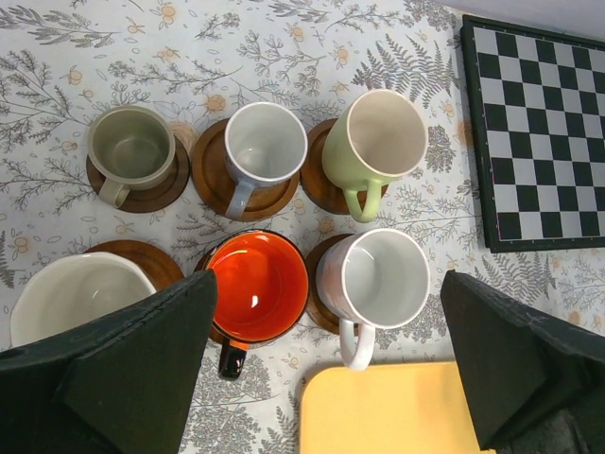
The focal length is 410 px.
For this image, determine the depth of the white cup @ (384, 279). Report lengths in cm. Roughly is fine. 43 centimetres
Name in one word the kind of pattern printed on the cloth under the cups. Floral
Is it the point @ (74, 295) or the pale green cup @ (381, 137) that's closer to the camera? the point @ (74, 295)
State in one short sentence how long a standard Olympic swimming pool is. A standard Olympic swimming pool is 50 metres long.
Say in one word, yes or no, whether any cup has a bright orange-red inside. Yes
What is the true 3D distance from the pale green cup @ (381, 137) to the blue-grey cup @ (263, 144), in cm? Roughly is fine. 12 centimetres
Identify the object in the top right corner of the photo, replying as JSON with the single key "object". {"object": "chessboard"}
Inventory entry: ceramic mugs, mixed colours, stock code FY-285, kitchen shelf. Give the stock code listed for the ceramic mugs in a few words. Stock code FY-285
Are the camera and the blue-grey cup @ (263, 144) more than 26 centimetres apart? yes
